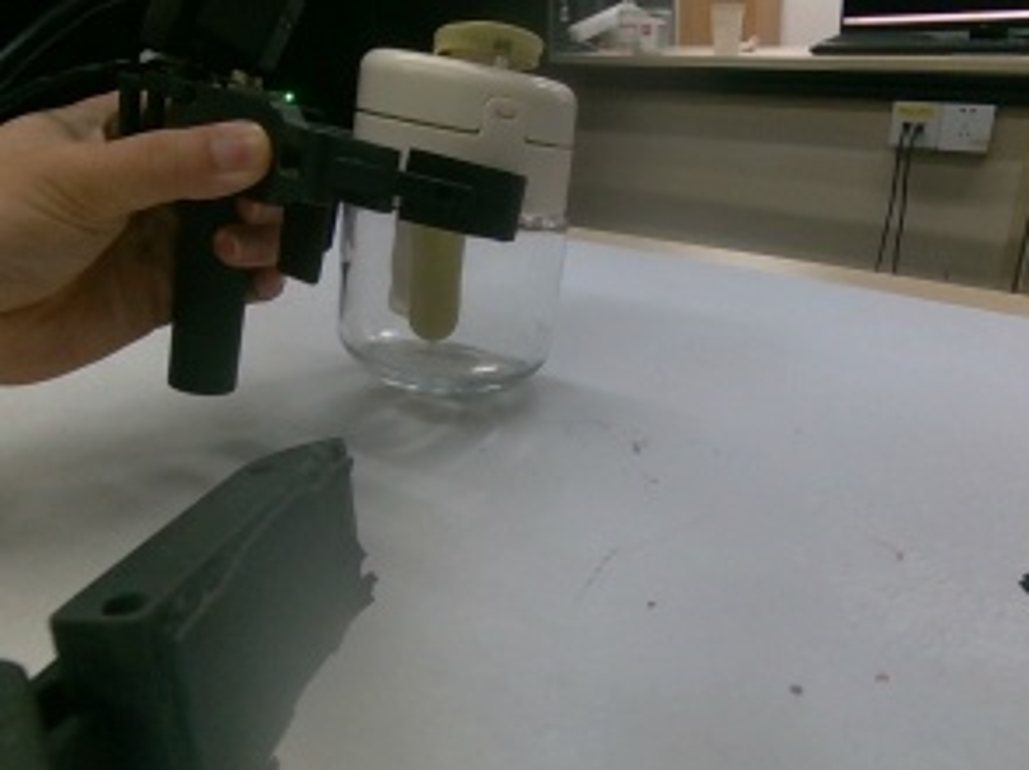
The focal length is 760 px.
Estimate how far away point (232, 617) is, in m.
0.066
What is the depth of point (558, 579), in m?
0.222
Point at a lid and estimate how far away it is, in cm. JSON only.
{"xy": [421, 89], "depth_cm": 24.2}
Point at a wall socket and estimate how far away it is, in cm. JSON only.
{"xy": [957, 124], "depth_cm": 132.6}
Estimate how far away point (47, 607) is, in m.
0.217
